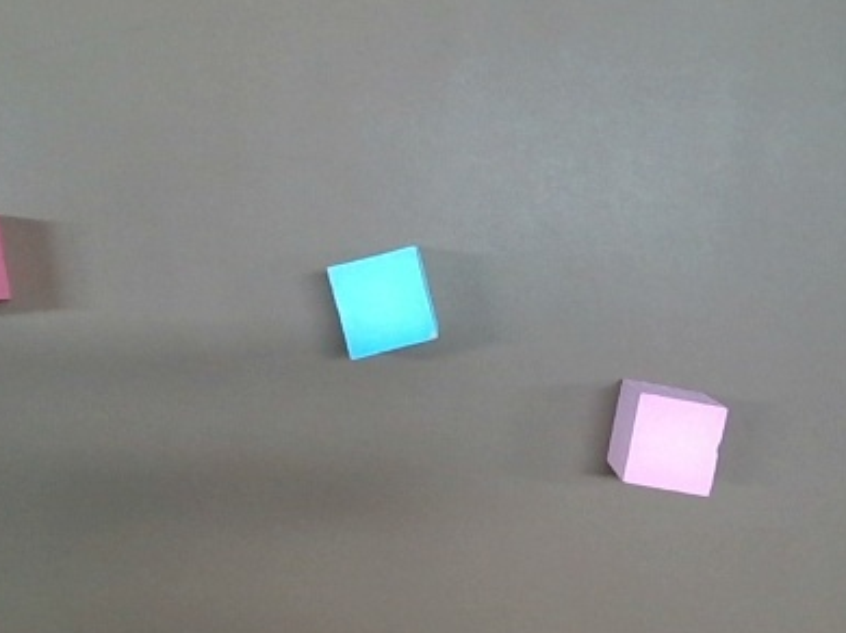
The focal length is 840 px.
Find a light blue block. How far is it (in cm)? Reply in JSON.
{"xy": [380, 291], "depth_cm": 53.3}
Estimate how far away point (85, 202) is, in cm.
57.7
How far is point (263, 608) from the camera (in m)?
0.626
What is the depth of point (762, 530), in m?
0.625
